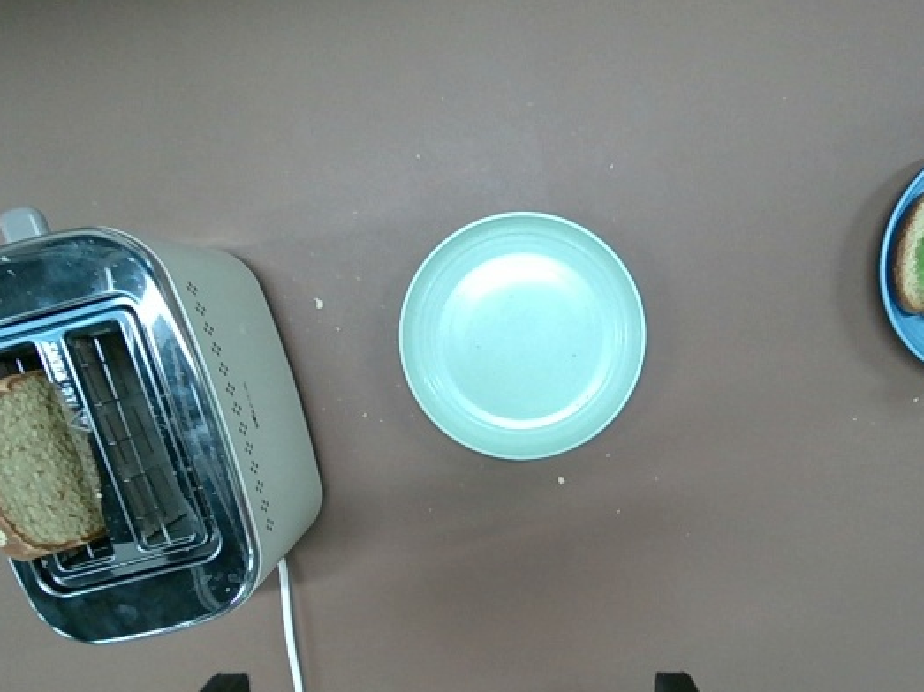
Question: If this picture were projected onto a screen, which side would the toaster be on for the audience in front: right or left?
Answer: left

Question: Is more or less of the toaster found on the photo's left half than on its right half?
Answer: more

